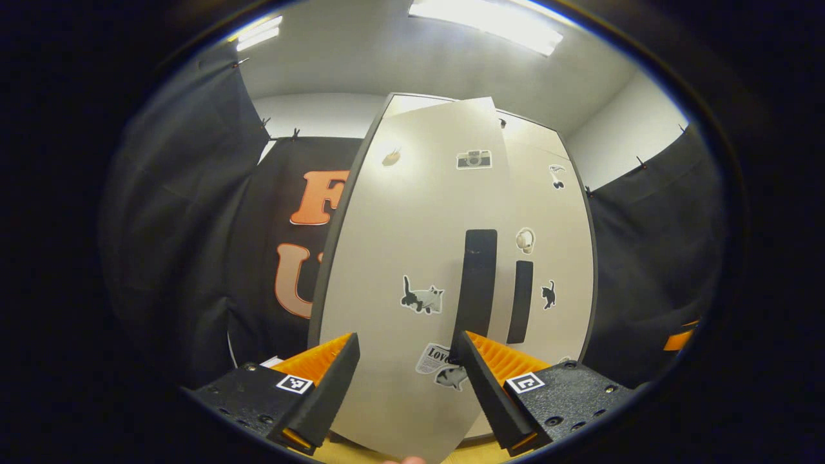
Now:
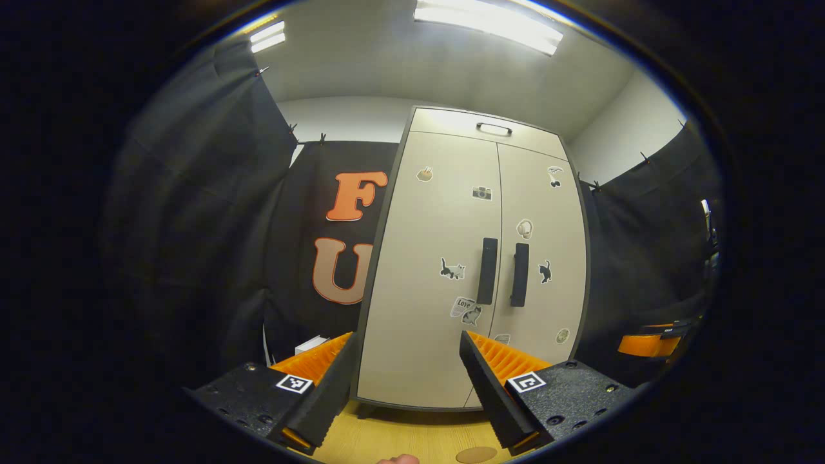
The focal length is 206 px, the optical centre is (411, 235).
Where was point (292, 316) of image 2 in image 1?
[256, 328]
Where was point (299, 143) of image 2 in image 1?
[271, 139]
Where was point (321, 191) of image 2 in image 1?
[288, 190]
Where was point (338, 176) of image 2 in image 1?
[306, 175]
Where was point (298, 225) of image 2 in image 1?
[263, 229]
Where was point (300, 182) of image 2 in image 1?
[266, 180]
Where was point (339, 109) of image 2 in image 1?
[320, 105]
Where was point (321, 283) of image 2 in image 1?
[284, 294]
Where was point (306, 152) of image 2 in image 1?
[277, 148]
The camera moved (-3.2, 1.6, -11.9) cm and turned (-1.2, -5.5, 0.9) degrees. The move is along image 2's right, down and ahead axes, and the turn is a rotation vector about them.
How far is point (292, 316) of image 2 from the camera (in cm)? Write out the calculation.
Same point in image 1: (256, 328)
Lens distortion: too large to triangulate
Depth ≈ 85.6 cm
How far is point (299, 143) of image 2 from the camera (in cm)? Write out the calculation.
Same point in image 1: (271, 139)
Lens distortion: too large to triangulate
Depth ≈ 115.1 cm
